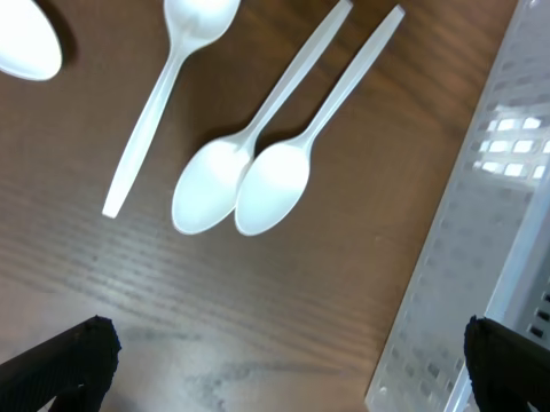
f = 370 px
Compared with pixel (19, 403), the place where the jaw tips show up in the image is higher.
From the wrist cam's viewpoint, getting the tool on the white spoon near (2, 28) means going up.
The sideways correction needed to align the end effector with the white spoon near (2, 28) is 13.9 cm to the left.
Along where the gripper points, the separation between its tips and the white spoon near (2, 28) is 12.9 cm.
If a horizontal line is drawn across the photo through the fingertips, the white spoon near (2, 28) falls above it.
